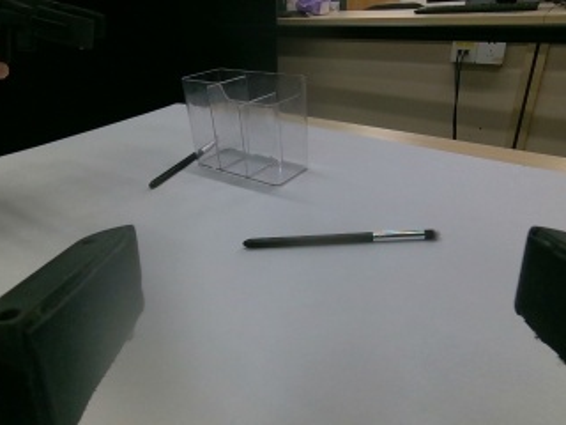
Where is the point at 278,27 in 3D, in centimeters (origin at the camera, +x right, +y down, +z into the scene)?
(-1.7, -73.2, 151.5)

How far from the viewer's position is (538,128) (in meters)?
1.309

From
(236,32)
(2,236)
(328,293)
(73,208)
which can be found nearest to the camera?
(328,293)

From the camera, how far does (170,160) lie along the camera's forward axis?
48.4cm

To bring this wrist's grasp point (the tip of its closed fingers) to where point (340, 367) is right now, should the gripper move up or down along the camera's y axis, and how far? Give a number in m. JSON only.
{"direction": "down", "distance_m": 0.077}

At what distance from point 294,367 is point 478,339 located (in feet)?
0.343

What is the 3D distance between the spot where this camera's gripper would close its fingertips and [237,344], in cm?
13.9

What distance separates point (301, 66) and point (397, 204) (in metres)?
1.507

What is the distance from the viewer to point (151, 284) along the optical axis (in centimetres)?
27.8

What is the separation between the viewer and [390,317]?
0.232 meters

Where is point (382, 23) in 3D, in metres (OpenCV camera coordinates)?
(0.307, -0.579, 1.166)

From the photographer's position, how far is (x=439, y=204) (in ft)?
1.125

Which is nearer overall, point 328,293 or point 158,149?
point 328,293

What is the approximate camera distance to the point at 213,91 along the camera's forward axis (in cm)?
39.0

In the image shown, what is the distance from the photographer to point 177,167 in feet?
1.479

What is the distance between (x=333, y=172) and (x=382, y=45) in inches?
49.59

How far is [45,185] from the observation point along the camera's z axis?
443mm

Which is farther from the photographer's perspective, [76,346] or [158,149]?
[158,149]

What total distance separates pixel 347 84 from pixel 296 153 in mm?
1340

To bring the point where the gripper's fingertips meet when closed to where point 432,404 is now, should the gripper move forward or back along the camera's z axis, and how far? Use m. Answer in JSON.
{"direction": "forward", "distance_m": 0.071}

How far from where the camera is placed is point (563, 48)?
1176mm

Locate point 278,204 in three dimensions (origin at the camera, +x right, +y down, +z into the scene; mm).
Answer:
(-4, -8, 366)

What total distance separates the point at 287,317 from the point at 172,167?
0.894 ft

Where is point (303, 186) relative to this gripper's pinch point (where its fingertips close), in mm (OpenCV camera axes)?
(9, -33, 282)

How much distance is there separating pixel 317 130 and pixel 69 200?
319mm

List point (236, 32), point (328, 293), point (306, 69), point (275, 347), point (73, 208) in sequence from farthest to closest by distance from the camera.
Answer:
1. point (306, 69)
2. point (236, 32)
3. point (73, 208)
4. point (328, 293)
5. point (275, 347)

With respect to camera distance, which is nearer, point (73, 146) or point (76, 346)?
point (76, 346)
